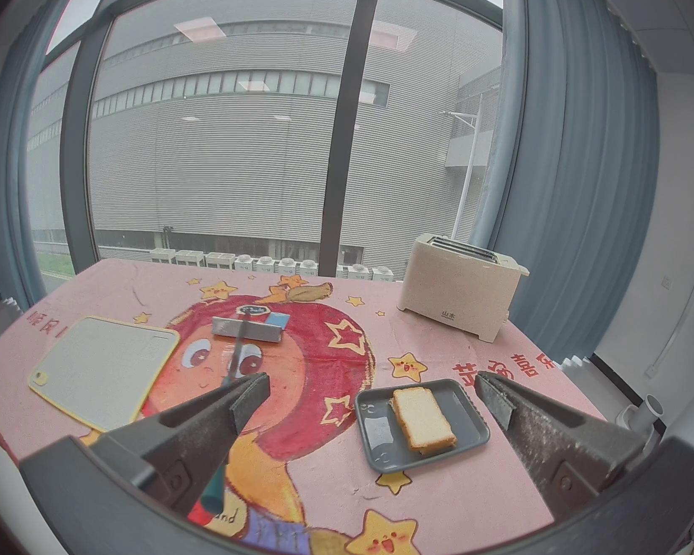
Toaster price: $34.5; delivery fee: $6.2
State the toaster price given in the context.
The toaster price is $34.5.

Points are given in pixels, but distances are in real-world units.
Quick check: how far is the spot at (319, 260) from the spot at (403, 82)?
Just about 30.9 inches.

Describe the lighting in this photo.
Soft, diffuse daylight from the windows

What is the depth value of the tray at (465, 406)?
Close to 10.0 inches.

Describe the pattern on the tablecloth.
It is pink with a large cartoon character in a red hood and yellow stars.

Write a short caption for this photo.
Toaster and bread on a cartoon-covered table

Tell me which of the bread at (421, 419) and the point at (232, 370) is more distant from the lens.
It would be the point at (232, 370).

